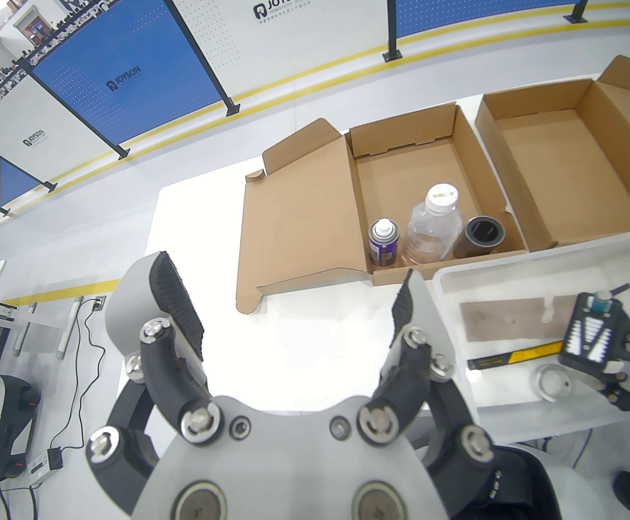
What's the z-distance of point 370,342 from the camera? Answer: 0.38 m
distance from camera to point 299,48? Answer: 1.88 m
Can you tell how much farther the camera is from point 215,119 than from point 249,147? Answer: 0.31 m
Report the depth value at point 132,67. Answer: 1.89 m
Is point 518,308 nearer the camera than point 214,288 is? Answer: yes
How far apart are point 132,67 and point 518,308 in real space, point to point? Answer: 2.94 m
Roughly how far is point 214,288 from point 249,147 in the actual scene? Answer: 1.77 m
